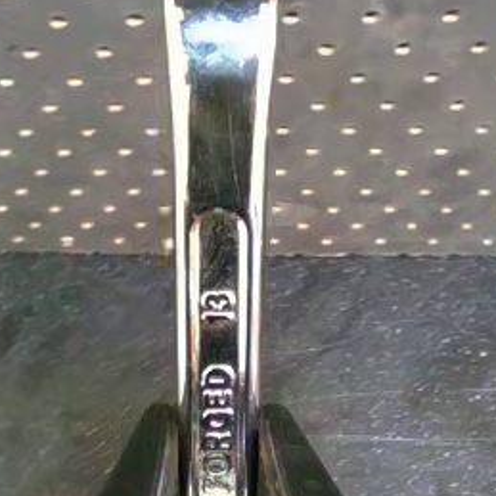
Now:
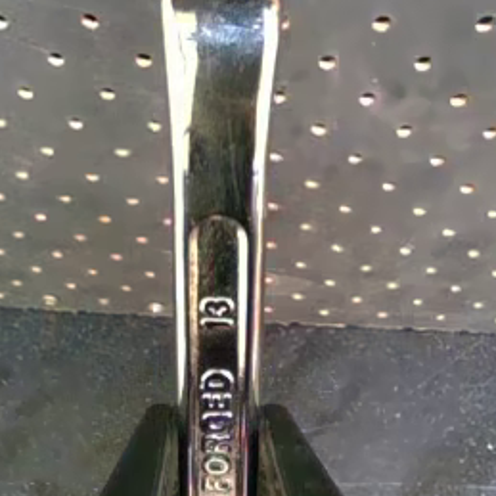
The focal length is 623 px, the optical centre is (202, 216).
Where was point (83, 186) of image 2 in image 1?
[105, 118]
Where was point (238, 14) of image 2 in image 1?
moved
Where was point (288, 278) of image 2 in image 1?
[294, 206]
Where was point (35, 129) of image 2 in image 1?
[64, 60]
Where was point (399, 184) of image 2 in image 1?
[396, 103]
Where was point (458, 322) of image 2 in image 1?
[449, 245]
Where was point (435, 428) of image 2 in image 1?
[432, 340]
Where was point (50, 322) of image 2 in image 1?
[67, 264]
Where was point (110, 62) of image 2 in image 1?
out of view
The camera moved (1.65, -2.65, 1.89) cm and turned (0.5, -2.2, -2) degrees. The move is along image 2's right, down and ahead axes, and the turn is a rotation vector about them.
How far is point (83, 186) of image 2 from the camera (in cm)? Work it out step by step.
Match in image 1: (105, 118)
Lens distortion: small
Without the rotation = (105, 118) rotated by (-0.5, 2.2, 2) degrees = (133, 121)
Disparity in y = 121 - 186 = -65 px
Pixels from centre = 121 - 216 = -95 px
Depth = (focal length × move down - pixels from centre × move ahead) / disparity = (623 × (-2.65) - (-95) × 1.89) / (-65) = (-1650.95 - (-179.55)) / (-65) = -1471.4 / (-65) = 22.6 cm
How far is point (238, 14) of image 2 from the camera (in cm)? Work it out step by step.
Match in image 1: it moved, so can't triangulate
Estimated depth ≈ 7.0 cm
